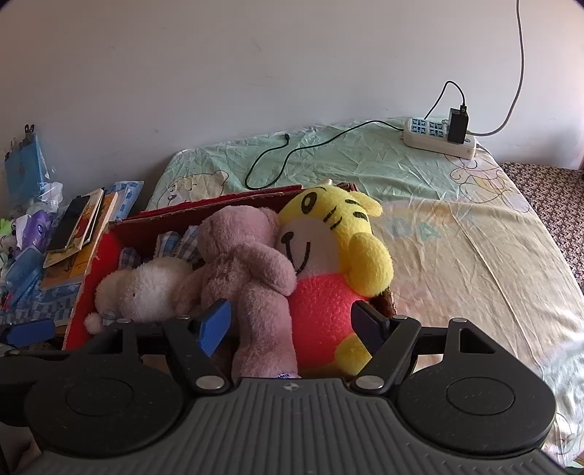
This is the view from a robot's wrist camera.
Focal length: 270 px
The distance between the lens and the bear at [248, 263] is 0.185 metres.
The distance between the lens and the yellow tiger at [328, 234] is 0.200 metres.
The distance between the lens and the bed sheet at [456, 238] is 0.359 metres.
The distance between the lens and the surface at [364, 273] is 0.182 metres.
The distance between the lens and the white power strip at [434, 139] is 0.490 metres.
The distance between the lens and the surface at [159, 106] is 0.543 metres.
